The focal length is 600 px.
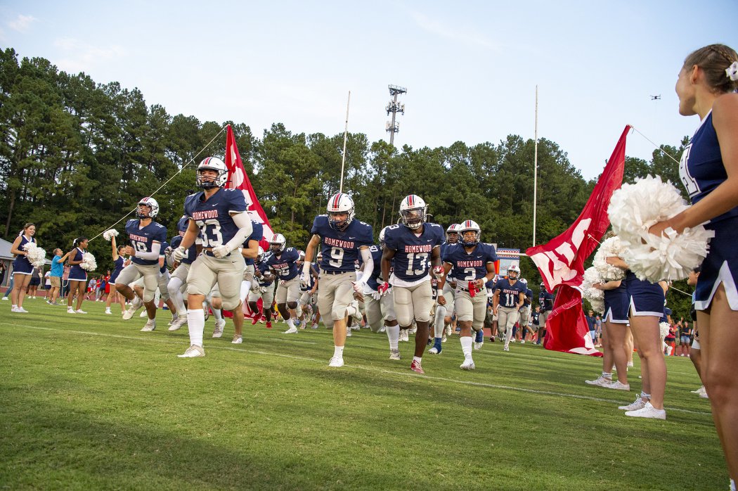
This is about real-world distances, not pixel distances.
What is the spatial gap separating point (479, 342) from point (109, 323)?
9.38 metres

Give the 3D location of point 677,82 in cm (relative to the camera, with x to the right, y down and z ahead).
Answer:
(181, -95, 349)

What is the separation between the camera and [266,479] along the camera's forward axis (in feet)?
10.7

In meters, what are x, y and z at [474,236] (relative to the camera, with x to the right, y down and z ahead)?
(2.12, -0.18, 11.97)

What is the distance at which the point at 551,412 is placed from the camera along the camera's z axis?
6.21 m

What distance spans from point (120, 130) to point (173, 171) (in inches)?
293

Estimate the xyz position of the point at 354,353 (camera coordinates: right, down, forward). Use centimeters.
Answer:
(-27, 202, 1116)

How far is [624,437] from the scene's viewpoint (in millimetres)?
5281

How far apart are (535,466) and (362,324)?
20768mm

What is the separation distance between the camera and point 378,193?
235 feet

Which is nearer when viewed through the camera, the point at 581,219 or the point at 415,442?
the point at 415,442

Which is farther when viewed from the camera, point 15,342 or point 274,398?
point 15,342

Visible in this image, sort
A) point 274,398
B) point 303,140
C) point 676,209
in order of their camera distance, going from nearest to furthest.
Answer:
point 676,209 < point 274,398 < point 303,140

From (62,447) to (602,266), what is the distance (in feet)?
23.2

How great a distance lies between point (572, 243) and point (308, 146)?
62.2m

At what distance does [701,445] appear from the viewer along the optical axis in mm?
5297

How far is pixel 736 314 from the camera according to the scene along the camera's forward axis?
2.84 metres

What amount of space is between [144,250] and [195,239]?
4085 mm

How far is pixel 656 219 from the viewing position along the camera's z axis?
3182 millimetres

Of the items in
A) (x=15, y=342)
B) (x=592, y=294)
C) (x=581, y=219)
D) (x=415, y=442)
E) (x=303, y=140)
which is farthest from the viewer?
(x=303, y=140)

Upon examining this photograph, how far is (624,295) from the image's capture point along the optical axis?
8.36m

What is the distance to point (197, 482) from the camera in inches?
123

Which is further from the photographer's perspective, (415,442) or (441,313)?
(441,313)
